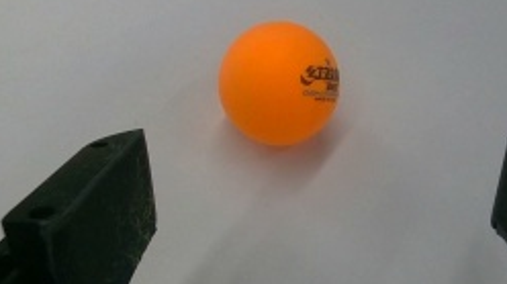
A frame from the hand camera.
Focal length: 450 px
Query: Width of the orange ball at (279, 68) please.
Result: Approximately 1.4 inches.
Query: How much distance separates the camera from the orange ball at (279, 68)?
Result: Approximately 5.0 inches.
